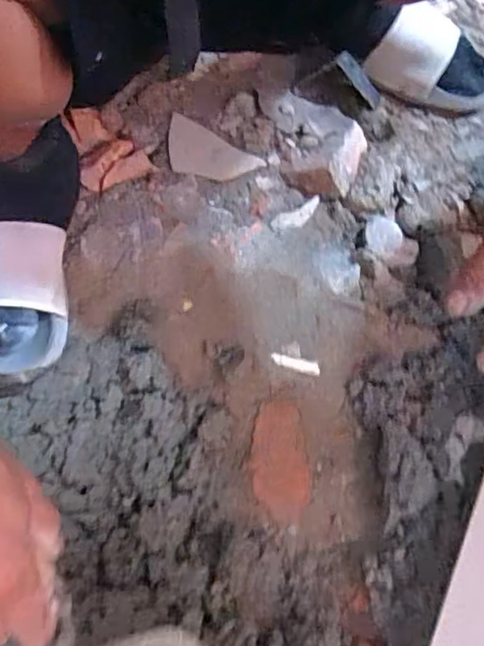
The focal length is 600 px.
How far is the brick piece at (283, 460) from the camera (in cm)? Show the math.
Edges: (267, 400), (291, 523)
Real size ≈ 9.8 cm
Apparent size = √((291 - 267)² + (523 - 400)²) = 125 px
Distance from the camera = focal length × real size / apparent size = 600 × 9.8 / 125 = 47.0 cm
